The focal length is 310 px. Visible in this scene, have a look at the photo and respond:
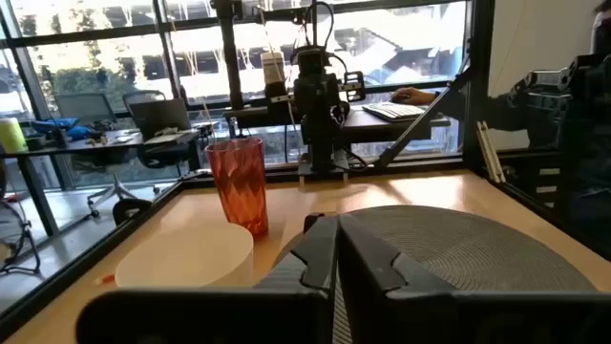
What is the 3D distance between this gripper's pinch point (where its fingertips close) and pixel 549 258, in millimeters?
405

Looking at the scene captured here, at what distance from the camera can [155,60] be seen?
3076mm

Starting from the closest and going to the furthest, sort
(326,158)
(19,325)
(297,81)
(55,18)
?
(19,325) < (297,81) < (326,158) < (55,18)

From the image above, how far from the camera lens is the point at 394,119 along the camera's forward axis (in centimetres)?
100.2

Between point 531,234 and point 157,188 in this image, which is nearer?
point 531,234

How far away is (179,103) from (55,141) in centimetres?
83.9

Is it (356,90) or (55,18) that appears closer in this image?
(356,90)

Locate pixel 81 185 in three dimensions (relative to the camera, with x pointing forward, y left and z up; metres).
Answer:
(3.283, 2.435, -0.117)

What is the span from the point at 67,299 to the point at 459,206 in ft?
2.017

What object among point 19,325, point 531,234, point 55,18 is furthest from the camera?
point 55,18

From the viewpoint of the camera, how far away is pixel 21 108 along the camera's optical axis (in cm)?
302.8

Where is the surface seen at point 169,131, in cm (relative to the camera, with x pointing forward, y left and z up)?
(208.0, 93.9, 29.4)

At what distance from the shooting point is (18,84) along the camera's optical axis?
2992 millimetres

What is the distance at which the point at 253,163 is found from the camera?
472mm

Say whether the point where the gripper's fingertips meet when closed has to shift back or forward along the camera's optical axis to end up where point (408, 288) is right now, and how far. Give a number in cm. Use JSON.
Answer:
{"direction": "back", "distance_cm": 5.2}

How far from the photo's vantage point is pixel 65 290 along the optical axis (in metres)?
0.417

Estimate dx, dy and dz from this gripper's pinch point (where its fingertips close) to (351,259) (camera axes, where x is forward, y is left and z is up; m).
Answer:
(-0.031, -0.001, -0.003)

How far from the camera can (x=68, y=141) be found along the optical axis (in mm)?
2066

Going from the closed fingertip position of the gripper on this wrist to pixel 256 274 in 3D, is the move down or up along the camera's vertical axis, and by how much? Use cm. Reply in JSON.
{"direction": "down", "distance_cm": 11.3}

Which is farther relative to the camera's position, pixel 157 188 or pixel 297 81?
pixel 157 188

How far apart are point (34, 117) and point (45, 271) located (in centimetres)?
204.2

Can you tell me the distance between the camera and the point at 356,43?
2955mm

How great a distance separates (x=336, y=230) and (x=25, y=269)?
2590 millimetres

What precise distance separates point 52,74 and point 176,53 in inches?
49.05

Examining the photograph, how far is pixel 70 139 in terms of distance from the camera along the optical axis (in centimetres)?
210.6

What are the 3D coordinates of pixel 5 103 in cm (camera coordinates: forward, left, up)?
(298.0, 294.9, 69.2)

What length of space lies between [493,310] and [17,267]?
2734 millimetres
